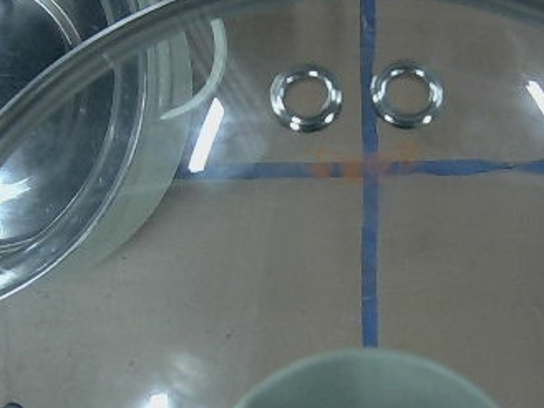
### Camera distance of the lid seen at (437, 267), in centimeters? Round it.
49 centimeters.

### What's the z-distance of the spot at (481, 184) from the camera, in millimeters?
486 millimeters.

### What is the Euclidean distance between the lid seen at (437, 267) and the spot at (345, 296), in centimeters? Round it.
6 centimeters.

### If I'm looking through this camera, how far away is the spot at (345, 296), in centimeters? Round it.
50 centimeters.

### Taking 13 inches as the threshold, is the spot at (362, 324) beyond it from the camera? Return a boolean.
True

